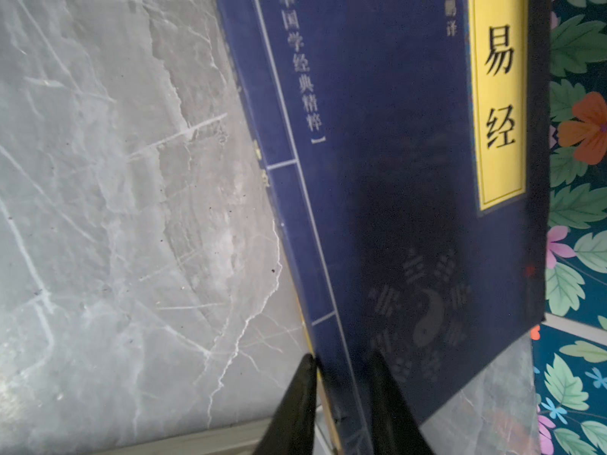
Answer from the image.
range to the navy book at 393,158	9.1 centimeters
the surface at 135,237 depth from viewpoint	14.0 centimeters
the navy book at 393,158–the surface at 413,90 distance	2.5 centimeters
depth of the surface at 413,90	9.0 centimeters
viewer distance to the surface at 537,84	11.3 centimeters
